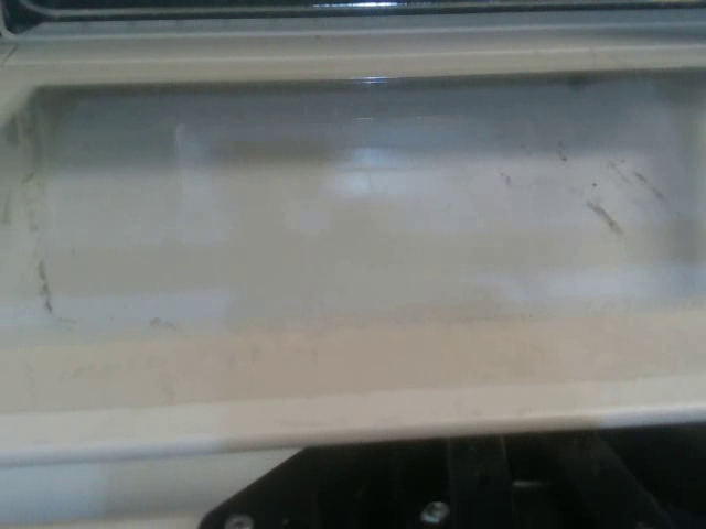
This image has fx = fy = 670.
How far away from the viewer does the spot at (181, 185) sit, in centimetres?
32.0 cm.
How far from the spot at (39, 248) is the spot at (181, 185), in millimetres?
70 mm.
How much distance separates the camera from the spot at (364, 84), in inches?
13.4 in.
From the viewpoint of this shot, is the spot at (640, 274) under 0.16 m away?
Nope.
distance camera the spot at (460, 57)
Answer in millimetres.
346 mm.
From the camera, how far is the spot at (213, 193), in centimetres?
32.0 cm.
